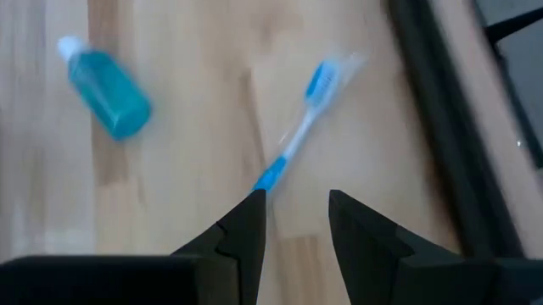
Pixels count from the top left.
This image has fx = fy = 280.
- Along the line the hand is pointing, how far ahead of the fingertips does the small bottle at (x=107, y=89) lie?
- 102 mm along the approach axis.
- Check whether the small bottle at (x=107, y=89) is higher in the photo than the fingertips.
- Yes.
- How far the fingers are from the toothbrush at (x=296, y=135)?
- About 72 mm from the toothbrush at (x=296, y=135).
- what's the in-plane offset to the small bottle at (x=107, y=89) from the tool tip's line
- The offset is 128 mm to the left and 30 mm up.
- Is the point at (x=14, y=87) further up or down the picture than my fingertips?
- In the picture, the point at (x=14, y=87) appears further up.
